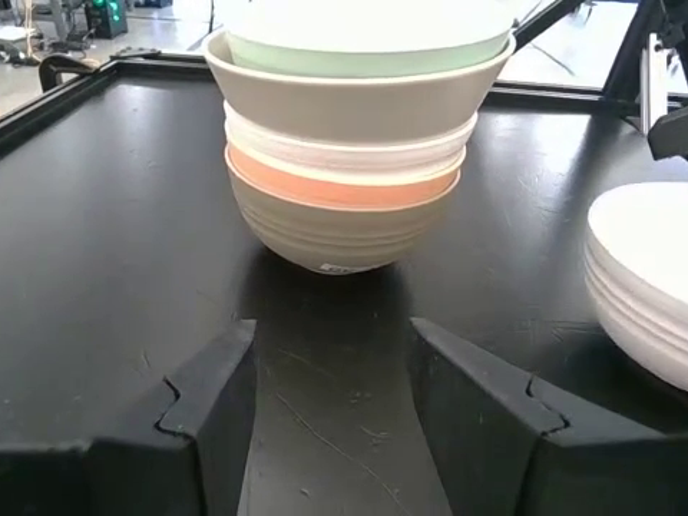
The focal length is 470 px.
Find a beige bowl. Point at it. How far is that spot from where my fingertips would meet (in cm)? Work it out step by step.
Where the fingertips would meet: at (334, 343), depth ~ 11.0 cm
Beige bowl: at (381, 112), depth ~ 21.2 cm
Ahead = object depth - fingertip depth = 21.2 - 11.0 = 10.2 cm
Right of the fingertips ~ 3.1 cm
Down from the fingertips ~ -8.8 cm
Straight-line distance = sqrt(ahead**2 + right**2 + down**2) = sqrt(10.2**2 + 3.1**2 + (-8.8)**2) = 13.8 cm
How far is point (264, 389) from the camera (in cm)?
24.5
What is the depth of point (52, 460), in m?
0.035
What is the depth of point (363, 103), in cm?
20.5
